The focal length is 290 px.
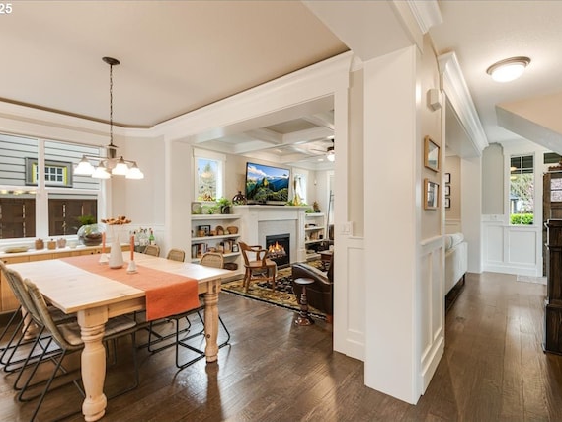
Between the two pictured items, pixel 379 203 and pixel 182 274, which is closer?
pixel 379 203

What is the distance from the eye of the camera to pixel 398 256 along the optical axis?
6.37 ft

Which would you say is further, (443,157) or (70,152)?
(70,152)

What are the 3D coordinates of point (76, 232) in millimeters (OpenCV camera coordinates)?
(-3122, 333, 4411)

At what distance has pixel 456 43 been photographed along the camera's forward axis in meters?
2.34

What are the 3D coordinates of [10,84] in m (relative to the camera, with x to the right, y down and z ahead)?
(-3.01, -1.41, 3.22)

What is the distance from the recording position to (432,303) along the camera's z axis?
2298mm

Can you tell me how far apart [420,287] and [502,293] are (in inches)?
140

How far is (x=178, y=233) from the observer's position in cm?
459

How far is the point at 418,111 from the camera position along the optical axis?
192cm

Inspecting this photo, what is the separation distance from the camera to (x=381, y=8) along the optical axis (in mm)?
1541

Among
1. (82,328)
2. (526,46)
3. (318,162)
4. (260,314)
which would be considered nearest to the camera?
(82,328)

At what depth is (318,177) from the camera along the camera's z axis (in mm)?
8424

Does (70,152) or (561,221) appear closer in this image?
(561,221)

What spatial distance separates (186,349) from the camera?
273cm

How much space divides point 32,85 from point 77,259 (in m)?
2.02

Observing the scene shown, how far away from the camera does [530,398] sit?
1.97 meters

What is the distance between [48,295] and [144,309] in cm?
61

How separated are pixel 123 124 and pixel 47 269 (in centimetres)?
280

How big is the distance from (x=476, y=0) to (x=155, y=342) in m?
3.70

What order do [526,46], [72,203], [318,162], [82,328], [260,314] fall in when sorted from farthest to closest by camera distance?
[318,162], [72,203], [260,314], [526,46], [82,328]

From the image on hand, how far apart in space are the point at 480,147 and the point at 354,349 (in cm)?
475

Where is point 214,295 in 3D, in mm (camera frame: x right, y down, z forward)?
(-580, 746, 2526)
